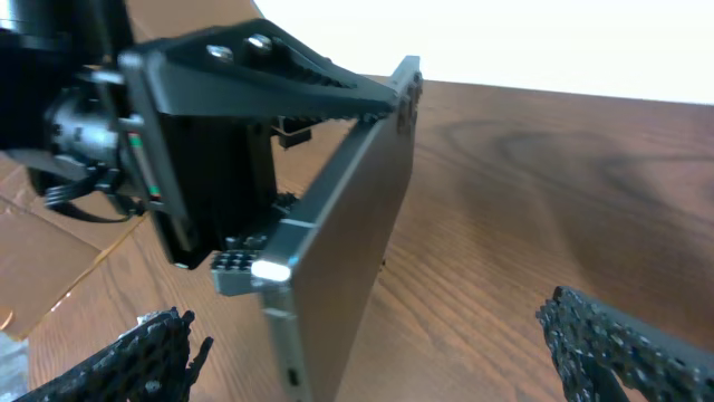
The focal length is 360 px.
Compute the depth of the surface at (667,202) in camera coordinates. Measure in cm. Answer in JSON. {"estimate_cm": 31.5}
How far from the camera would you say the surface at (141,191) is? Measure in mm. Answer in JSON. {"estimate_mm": 148}
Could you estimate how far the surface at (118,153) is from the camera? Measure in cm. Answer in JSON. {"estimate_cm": 14.7}
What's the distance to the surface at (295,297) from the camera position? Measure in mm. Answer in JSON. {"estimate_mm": 72}
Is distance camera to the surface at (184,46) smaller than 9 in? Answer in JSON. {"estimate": true}
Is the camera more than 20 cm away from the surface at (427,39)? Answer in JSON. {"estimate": true}
